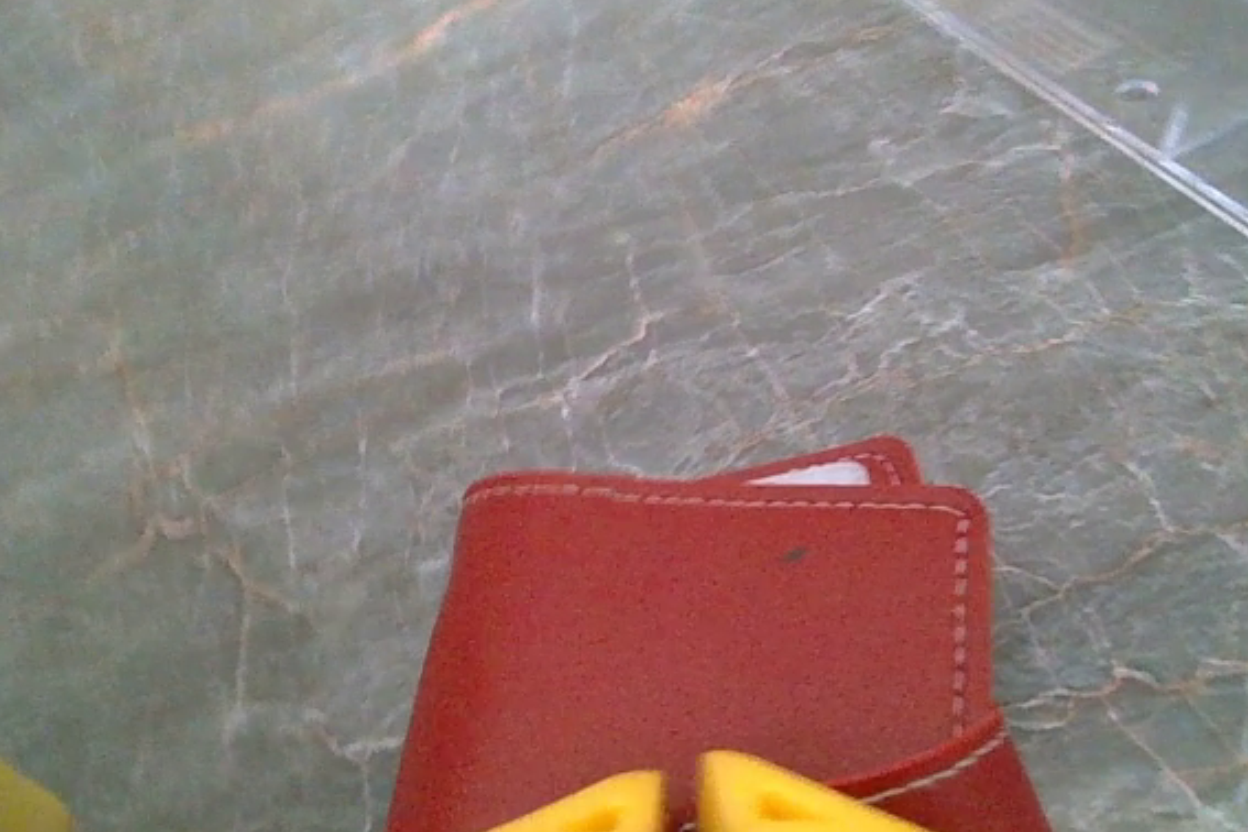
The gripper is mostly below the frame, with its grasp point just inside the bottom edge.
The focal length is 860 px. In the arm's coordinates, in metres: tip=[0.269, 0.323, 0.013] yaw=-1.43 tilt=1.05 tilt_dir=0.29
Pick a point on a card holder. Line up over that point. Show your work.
Card holder: at (712, 619)
Spot straight below the gripper: (690, 814)
Error right in the image ≈ 0.000 m
Error up in the image ≈ 0.027 m
Image right, in the arm's axes = (cos(yaw), sin(yaw)) = (cos(-1.43), sin(-1.43)) = (0.140, -0.990)
Image up, in the arm's axes = (-sin(yaw), cos(yaw)) = (0.990, 0.140)
Move = error right × image right + error up × image up = 0.000 × (0.140, -0.990) + 0.027 × (0.990, 0.140) = (0.027, 0.004) m
New position = tip + move = (0.269, 0.323) + (0.027, 0.004) = (0.296, 0.327) m
Distance to move = √(0.027² + 0.004²) = 0.027 m
Already lined up (within 0.02 m)? 0.027 ≥ 0.02, so no
